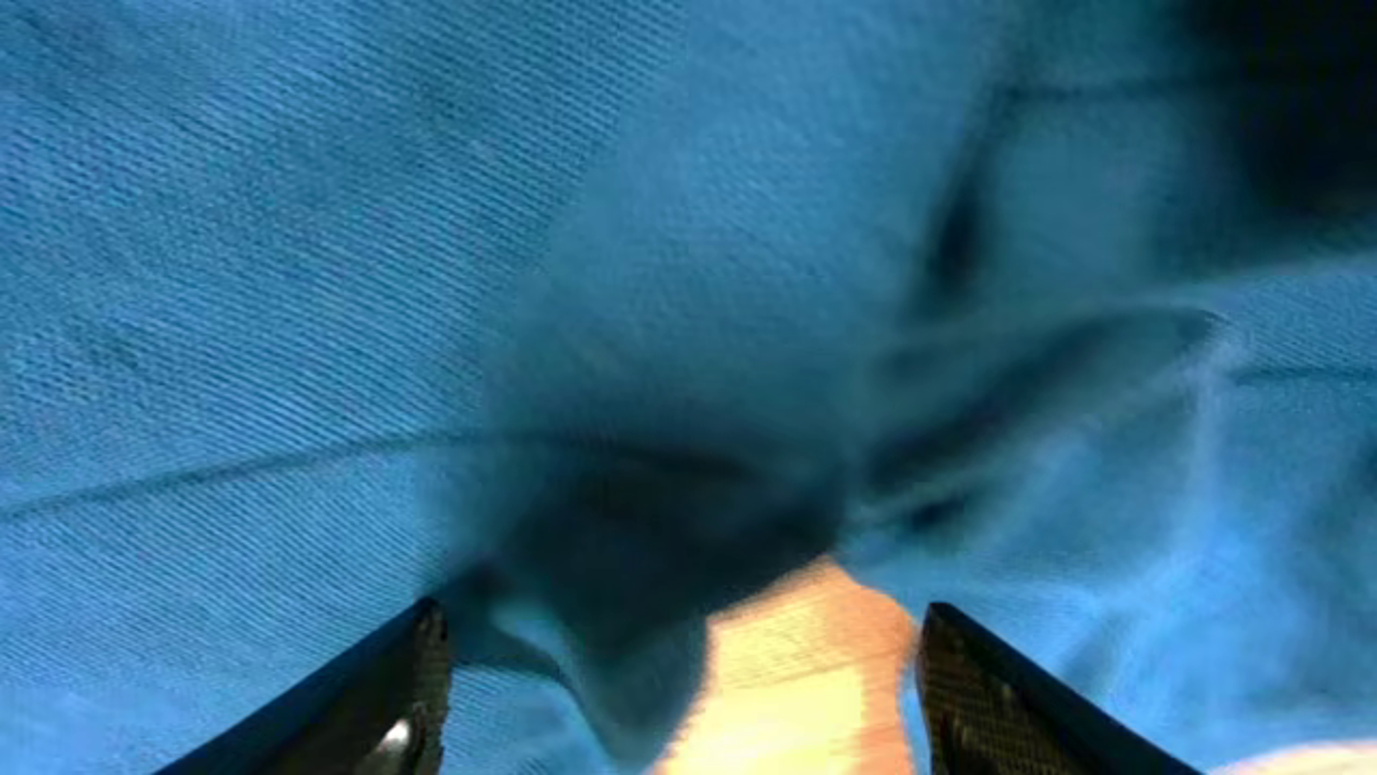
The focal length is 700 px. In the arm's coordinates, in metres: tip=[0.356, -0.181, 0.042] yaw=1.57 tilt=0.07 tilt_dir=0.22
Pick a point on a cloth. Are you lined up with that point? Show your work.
Cloth: at (547, 308)
Where the gripper would land: (682, 427)
Error right in the image ≈ -0.024 m
Error up in the image ≈ 0.027 m
Image right, in the arm's axes = (cos(yaw), sin(yaw)) = (cos(1.57), sin(1.57)) = (0.001, 1.000)
Image up, in the arm's axes = (-sin(yaw), cos(yaw)) = (-1.000, 0.001)
Move = error right × image right + error up × image up = -0.024 × (0.001, 1.000) + 0.027 × (-1.000, 0.001) = (-0.027, -0.024) m
Goal = tip + move = (0.356, -0.181) + (-0.027, -0.024) = (0.329, -0.205) m
Length of the move = √((-0.027)² + (-0.024)²) = 0.036 m
Lined up (within 0.02 m)? 0.036 ≥ 0.02, so no
